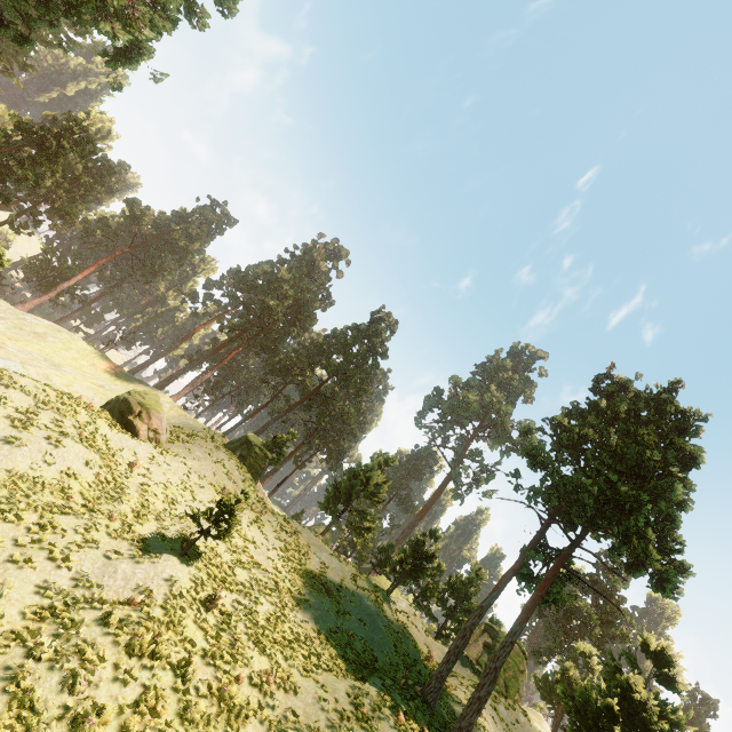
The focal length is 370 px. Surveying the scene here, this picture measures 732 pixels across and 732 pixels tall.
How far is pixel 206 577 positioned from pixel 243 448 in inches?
787

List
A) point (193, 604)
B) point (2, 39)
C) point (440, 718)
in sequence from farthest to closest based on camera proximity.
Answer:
1. point (2, 39)
2. point (440, 718)
3. point (193, 604)

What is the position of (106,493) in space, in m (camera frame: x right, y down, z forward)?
(-11.88, 5.85, 16.78)

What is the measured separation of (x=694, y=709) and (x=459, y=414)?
5122 centimetres

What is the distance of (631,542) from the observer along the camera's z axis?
1823 centimetres

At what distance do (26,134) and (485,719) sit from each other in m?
60.8

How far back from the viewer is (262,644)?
44.1 feet

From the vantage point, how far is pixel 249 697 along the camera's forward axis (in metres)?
11.1

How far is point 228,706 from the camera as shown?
1049 centimetres

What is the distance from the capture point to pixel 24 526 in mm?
12531

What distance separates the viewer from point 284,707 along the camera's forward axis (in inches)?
461

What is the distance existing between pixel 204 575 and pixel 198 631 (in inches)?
109

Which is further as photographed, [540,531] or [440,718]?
[540,531]

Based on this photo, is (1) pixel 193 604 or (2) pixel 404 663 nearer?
(1) pixel 193 604

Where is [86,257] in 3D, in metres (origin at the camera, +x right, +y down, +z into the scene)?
(-52.53, -20.30, 68.75)

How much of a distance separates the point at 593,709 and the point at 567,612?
40.3 meters

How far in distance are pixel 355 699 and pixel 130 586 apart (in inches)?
356

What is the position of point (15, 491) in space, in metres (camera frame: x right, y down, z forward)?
(-12.78, 4.57, 13.34)

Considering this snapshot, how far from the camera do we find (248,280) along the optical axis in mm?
59969

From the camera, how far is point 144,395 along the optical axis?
1022 inches

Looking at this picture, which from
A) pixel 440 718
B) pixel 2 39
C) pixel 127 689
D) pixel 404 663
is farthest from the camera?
pixel 2 39

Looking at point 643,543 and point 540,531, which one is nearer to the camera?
point 643,543

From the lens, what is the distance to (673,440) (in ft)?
69.3
